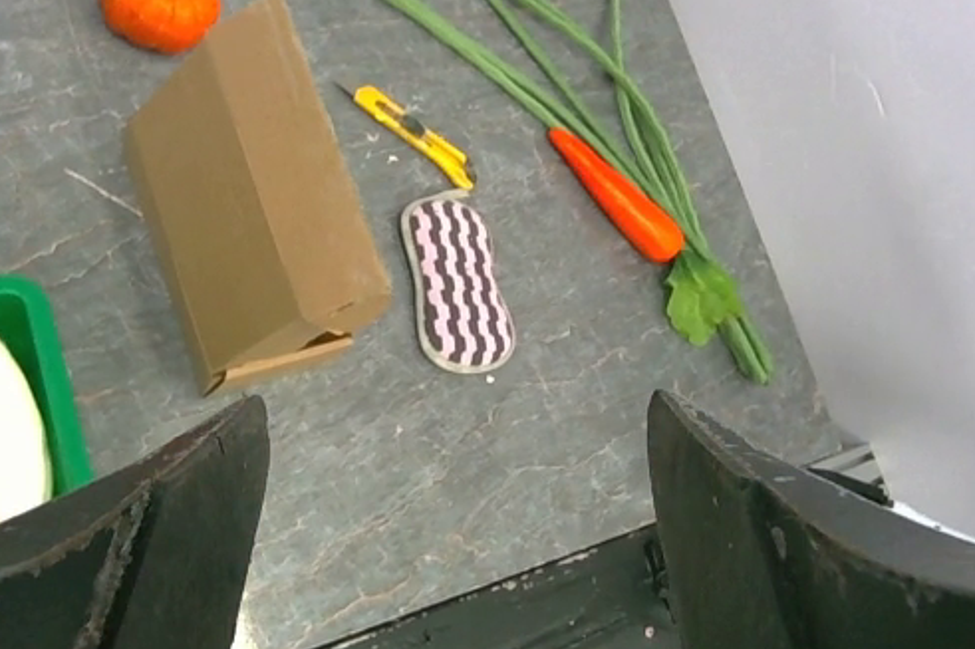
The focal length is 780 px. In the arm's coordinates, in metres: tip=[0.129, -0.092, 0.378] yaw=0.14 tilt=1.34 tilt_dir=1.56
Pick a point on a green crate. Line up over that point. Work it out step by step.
Green crate: at (10, 304)
Spot straight below the gripper: (105, 580)
Gap right in the image ≈ -0.079 m
Gap up in the image ≈ 0.130 m
Image right, in the arm's axes = (cos(yaw), sin(yaw)) = (cos(0.14), sin(0.14)) = (0.990, 0.140)
Image up, in the arm's axes = (-sin(yaw), cos(yaw)) = (-0.140, 0.990)
Move = gap right · image right + gap up · image up = -0.079 · (0.990, 0.140) + 0.130 · (-0.140, 0.990) = (-0.096, 0.118) m
Goal = tip + move = (0.129, -0.092) + (-0.096, 0.118) = (0.033, 0.026) m
Distance to move = √((-0.096)² + 0.118²) = 0.152 m
Lined up before the move (within 0.02 m)? 0.152 ≥ 0.02, so no
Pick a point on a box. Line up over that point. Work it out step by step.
Box: at (271, 264)
Spot straight below the gripper: (105, 580)
Gap right in the image ≈ 0.035 m
Gap up in the image ≈ 0.152 m
Image right, in the arm's axes = (cos(yaw), sin(yaw)) = (cos(0.14), sin(0.14)) = (0.990, 0.140)
Image up, in the arm's axes = (-sin(yaw), cos(yaw)) = (-0.140, 0.990)
Move = gap right · image right + gap up · image up = 0.035 · (0.990, 0.140) + 0.152 · (-0.140, 0.990) = (0.013, 0.155) m
Goal = tip + move = (0.129, -0.092) + (0.013, 0.155) = (0.142, 0.063) m
Distance to move = √(0.013² + 0.155²) = 0.156 m
Lined up before the move (within 0.02 m)? 0.156 ≥ 0.02, so no
